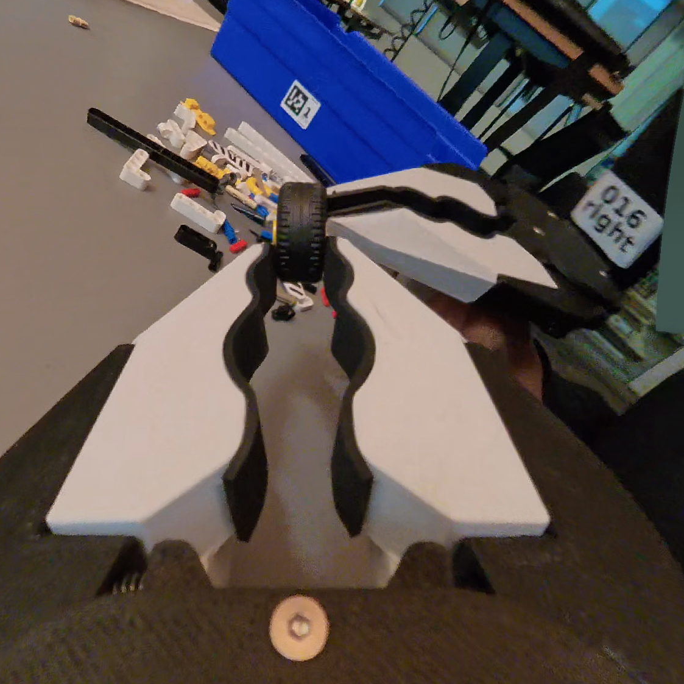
what is distance between the small black wheel seen at (300, 228) and the blue bin seen at (343, 89)
a. 53.5 cm
b. 37.6 cm
b
distance camera the small black wheel seen at (300, 228)
a. 13.3 cm
b. 27.7 cm
a
How much distance separates the camera from the blue bin seen at (343, 89)?
a. 27.3 cm
b. 16.8 cm
c. 44.5 cm
d. 72.4 cm
c
how far between the point at (586, 42) and the point at (214, 234)
a. 158.2 cm
b. 37.7 cm
c. 98.1 cm
d. 60.8 cm
a
